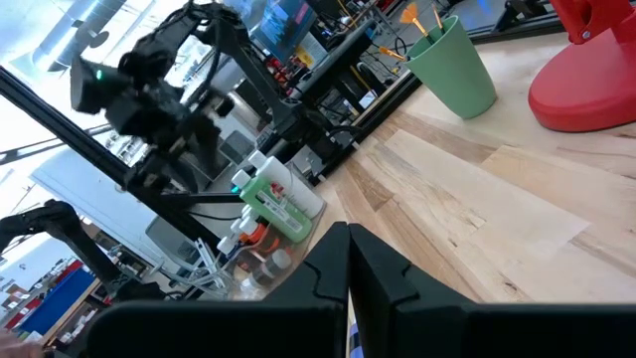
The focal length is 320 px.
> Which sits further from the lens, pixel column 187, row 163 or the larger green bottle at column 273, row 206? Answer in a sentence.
For the larger green bottle at column 273, row 206 versus pixel column 187, row 163, the deeper object is the larger green bottle at column 273, row 206.
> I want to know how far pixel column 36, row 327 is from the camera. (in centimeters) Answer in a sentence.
In this image, the depth of pixel column 36, row 327 is roughly 246.7 cm.
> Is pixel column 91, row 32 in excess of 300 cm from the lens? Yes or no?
yes
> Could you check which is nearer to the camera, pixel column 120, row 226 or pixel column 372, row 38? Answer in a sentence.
Between pixel column 120, row 226 and pixel column 372, row 38, the lens is nearest to pixel column 372, row 38.
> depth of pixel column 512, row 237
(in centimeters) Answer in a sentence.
The camera's distance to pixel column 512, row 237 comes out to 27.7 cm.
